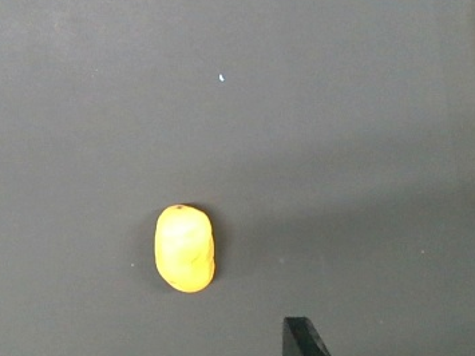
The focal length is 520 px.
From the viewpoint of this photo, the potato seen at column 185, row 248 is 511mm away.
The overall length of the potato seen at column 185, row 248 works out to 92mm.
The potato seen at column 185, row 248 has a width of 60mm.
